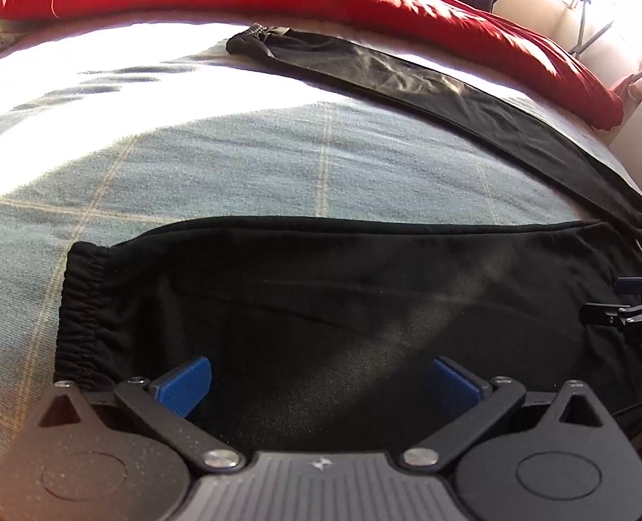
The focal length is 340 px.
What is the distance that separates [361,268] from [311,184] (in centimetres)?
8.2

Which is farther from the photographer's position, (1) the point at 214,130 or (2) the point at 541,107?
(2) the point at 541,107

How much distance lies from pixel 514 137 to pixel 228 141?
0.388 metres

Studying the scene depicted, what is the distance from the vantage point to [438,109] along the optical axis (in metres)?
0.390

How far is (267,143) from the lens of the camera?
26.8 centimetres

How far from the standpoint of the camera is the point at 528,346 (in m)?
0.200

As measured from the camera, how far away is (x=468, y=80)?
0.530 m

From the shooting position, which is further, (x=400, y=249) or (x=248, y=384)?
(x=400, y=249)

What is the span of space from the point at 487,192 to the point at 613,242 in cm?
21.7

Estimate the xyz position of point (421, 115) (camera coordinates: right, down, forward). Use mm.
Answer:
(118, -173, 364)

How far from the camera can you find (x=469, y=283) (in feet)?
0.717

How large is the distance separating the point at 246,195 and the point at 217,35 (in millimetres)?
384

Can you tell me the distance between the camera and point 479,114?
42.7 centimetres

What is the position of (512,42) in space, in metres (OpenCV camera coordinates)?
(0.459, -0.536, 0.599)

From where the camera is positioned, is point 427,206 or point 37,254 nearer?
point 37,254

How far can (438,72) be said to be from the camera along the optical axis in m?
0.482

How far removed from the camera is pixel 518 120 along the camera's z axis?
46.7 cm
